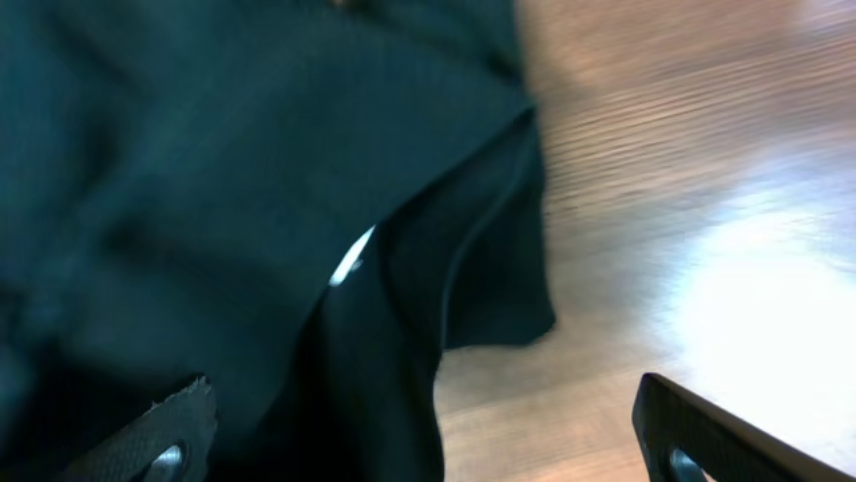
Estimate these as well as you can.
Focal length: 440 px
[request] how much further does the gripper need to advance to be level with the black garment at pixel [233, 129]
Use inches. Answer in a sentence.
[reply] The forward distance from the fingertips along the gripper's pointing direction to the black garment at pixel [233, 129] is 4.6 inches.
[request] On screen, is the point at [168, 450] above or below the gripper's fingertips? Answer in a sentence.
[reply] In the shot, the point at [168, 450] is below the gripper's fingertips.
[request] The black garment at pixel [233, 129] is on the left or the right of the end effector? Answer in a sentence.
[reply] With respect to the fingers, the black garment at pixel [233, 129] is located on the left.
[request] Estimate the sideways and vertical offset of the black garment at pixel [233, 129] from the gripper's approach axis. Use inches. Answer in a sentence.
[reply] The alignment correction needed for the black garment at pixel [233, 129] in the gripper's frame is 3.3 inches left and 1.3 inches up.
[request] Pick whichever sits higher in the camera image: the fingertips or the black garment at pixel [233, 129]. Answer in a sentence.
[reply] The black garment at pixel [233, 129] is higher in the camera image.
